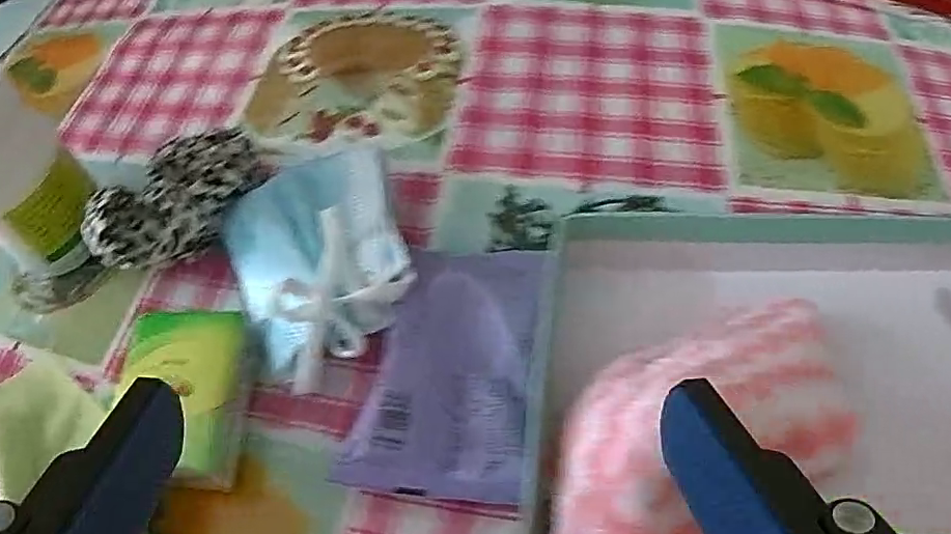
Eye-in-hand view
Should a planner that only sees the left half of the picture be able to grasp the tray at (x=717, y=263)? no
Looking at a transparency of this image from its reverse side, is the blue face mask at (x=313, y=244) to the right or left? right
